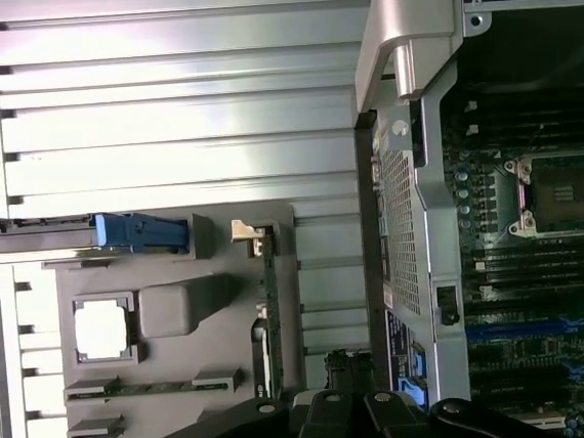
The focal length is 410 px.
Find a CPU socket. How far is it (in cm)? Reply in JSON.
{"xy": [564, 186], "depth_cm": 35.3}
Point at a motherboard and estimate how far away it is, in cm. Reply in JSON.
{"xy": [551, 169], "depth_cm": 35.3}
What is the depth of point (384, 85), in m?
0.274
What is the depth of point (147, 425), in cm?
36.5
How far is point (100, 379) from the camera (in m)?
0.361
